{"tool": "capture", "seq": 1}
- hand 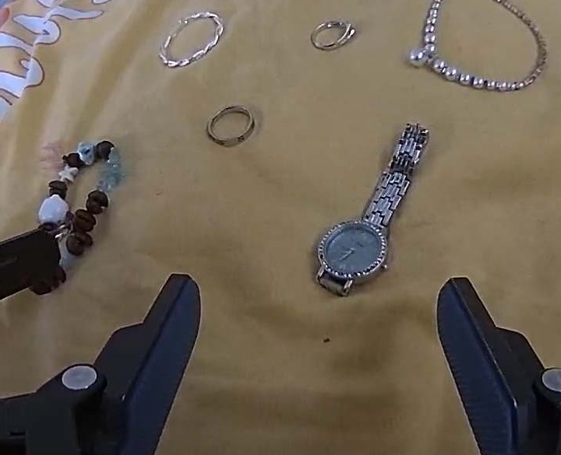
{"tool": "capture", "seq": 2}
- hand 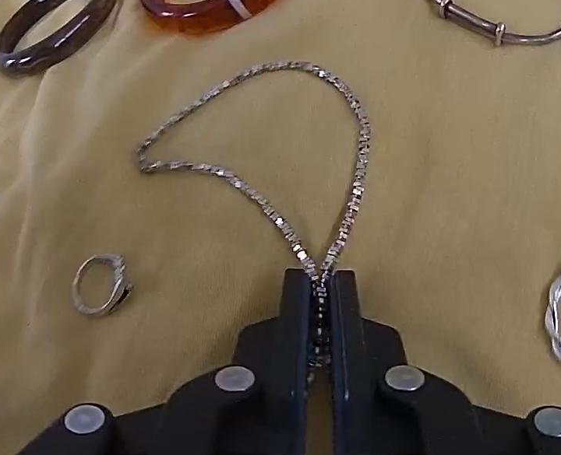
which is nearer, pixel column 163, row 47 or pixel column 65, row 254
Pixel column 65, row 254
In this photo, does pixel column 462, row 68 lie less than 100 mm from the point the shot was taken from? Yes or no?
No
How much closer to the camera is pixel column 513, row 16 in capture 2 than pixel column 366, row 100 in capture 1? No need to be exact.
47 mm
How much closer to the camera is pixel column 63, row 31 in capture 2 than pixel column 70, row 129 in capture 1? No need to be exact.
45 mm
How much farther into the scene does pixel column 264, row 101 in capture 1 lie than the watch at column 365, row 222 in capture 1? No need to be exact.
41 mm
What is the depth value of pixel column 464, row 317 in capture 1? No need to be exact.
97 mm
